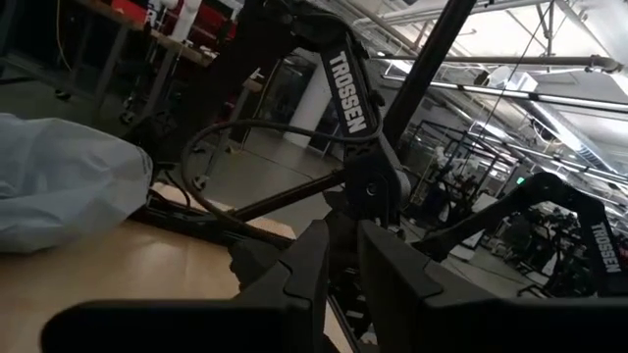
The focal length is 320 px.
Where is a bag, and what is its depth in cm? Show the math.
Pixel: (75, 173)
Edges: (76, 124), (76, 238)
Span in the image = 238 - 124 = 114 px
Actual span ~ 13.4 cm
Depth = focal length * actual span / span in the image = 320 * 13.4 / 114 = 37.6 cm
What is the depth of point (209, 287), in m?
0.444
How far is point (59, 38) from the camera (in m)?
2.963
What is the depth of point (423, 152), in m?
5.173
